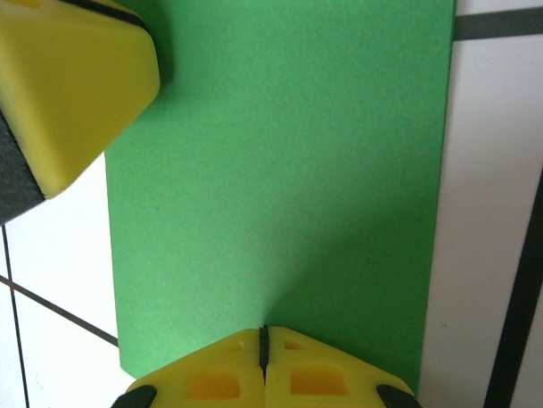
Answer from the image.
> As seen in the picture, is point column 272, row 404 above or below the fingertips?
Below.
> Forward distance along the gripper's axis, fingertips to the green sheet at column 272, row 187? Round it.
1 cm.
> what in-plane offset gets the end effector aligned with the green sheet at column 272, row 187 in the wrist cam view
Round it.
Right: 0 cm; up: 4 cm.
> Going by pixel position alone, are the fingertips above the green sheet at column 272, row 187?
No.
